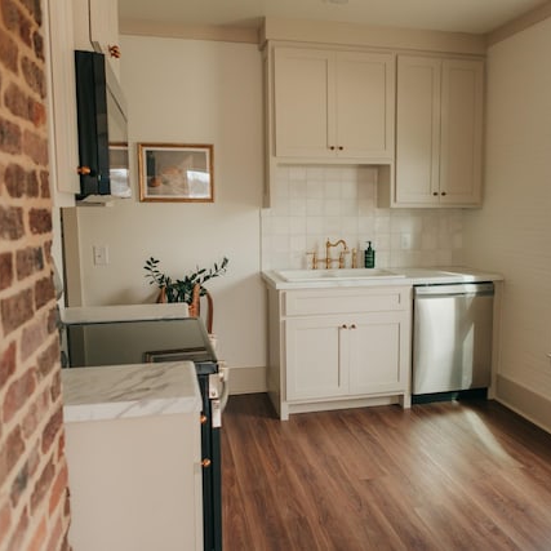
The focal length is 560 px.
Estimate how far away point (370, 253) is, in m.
4.051
